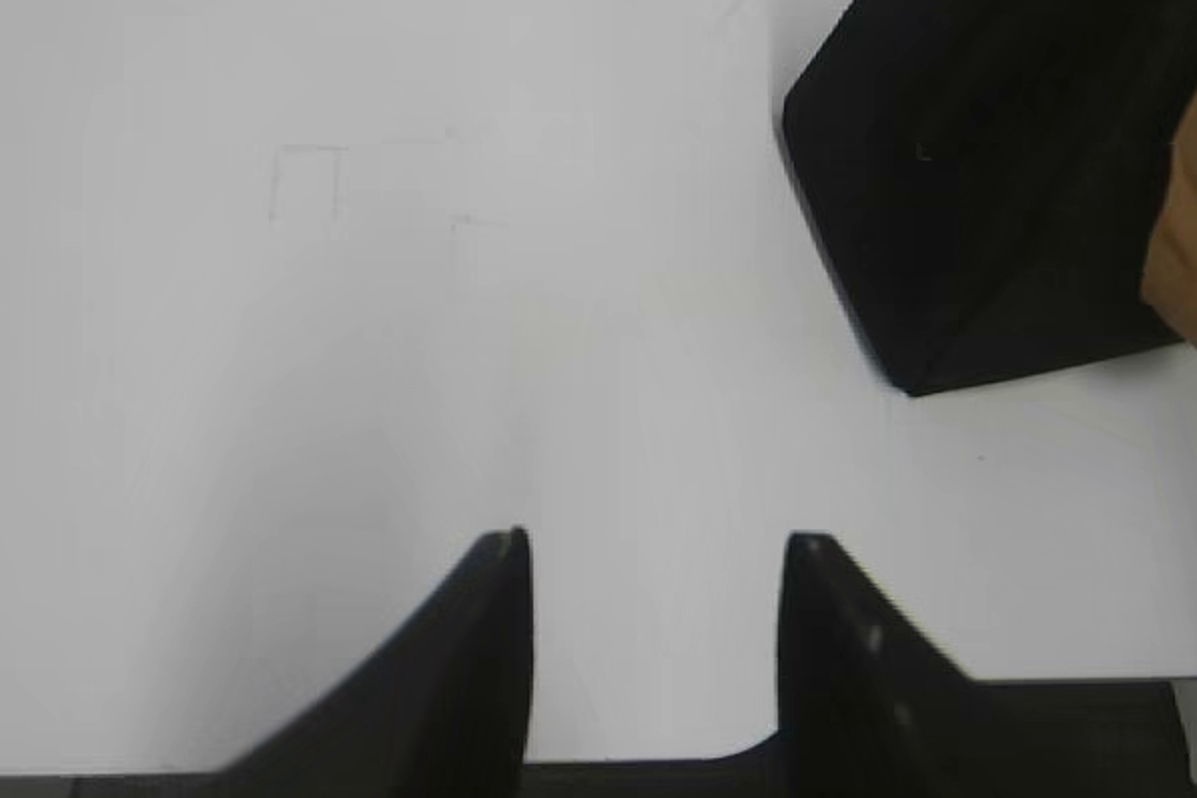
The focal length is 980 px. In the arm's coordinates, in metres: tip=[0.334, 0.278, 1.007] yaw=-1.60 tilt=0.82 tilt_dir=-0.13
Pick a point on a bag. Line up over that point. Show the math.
Bag: pixel (997, 149)
Where the gripper would land: (565, 752)
Gap right in the image ≈ 0.131 m
Gap up in the image ≈ 0.182 m
Image right, in the arm's axes = (cos(yaw), sin(yaw)) = (cos(-1.60), sin(-1.60)) = (-0.029, -1.000)
Image up, in the arm's axes = (-sin(yaw), cos(yaw)) = (1.000, -0.029)
Move = gap right × image right + gap up × image up = 0.131 × (-0.029, -1.000) + 0.182 × (1.000, -0.029) = (0.178, -0.136) m
Target = tip + move = (0.334, 0.278) + (0.178, -0.136) = (0.512, 0.142) m
Distance to move = √(0.178² + (-0.136)²) = 0.224 m
Already lined up (within 0.02 m)? 0.224 ≥ 0.02, so no
